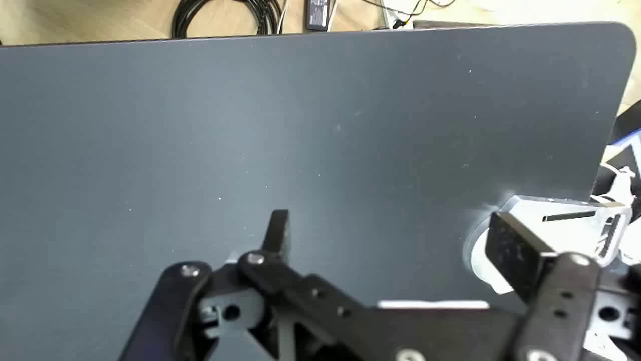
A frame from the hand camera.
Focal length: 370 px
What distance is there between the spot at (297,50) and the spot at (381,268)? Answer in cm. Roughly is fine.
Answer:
about 38 centimeters
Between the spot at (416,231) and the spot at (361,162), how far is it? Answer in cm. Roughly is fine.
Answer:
about 16 centimeters
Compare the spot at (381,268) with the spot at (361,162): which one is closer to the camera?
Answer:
the spot at (361,162)
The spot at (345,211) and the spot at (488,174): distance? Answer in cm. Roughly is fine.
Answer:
about 23 centimeters
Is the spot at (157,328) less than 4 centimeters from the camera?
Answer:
no
